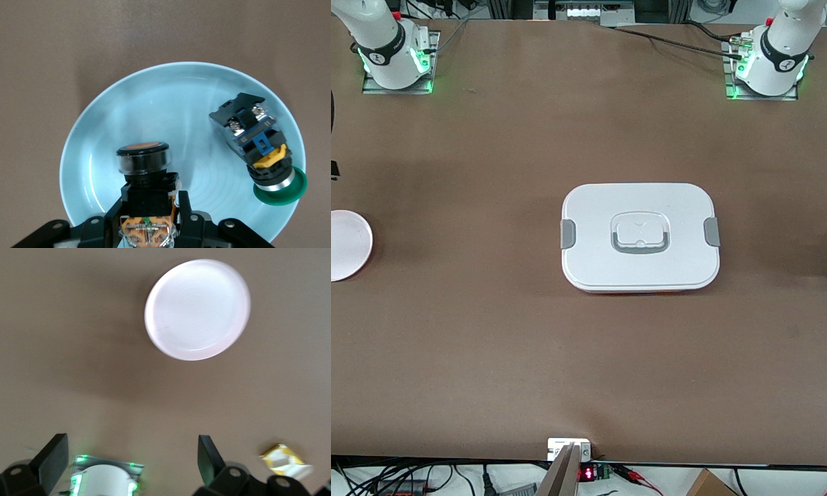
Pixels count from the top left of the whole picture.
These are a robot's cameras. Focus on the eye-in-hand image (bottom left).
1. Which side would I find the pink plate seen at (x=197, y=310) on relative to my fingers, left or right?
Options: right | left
right
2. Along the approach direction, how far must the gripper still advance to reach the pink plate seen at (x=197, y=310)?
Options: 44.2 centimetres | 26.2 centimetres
26.2 centimetres
